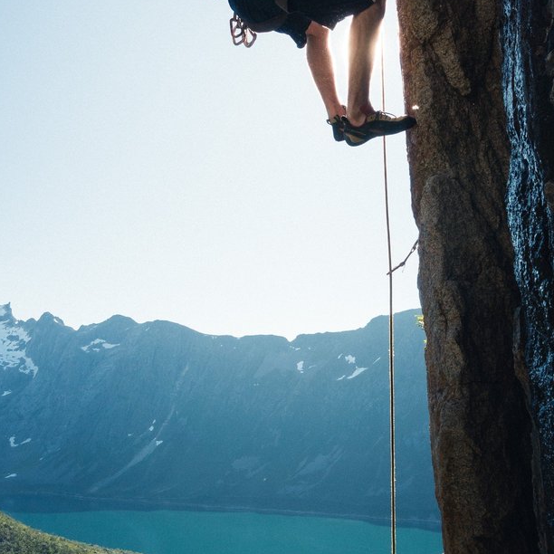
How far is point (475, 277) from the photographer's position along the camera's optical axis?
4952mm

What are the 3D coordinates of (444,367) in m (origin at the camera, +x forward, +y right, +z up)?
(4.85, 1.29, -0.70)

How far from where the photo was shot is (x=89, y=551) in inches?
2000

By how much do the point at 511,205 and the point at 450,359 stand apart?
49.8 inches

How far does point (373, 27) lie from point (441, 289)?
2.28 meters

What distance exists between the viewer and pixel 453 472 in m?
4.61

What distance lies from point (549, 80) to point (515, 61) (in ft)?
1.85

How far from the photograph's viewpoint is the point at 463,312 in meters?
4.84

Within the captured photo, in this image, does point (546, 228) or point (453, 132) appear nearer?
point (546, 228)

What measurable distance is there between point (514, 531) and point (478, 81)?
3.66 m

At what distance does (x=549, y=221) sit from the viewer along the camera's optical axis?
354 cm

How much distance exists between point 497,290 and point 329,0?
270 cm

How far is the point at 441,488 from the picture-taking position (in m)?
4.72

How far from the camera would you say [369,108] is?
5.44 metres

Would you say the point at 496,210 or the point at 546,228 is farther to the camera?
the point at 496,210

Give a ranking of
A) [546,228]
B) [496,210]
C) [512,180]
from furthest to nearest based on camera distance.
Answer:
[496,210] > [512,180] > [546,228]

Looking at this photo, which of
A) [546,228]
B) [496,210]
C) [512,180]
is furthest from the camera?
[496,210]

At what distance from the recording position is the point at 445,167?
5398mm

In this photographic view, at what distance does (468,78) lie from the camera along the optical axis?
545cm

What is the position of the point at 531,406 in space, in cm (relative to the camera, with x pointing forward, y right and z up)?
(407, 165, -84)

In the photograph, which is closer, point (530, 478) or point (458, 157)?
point (530, 478)

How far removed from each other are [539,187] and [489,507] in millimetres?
2297

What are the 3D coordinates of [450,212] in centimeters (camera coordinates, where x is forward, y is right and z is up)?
(520, 144, 54)
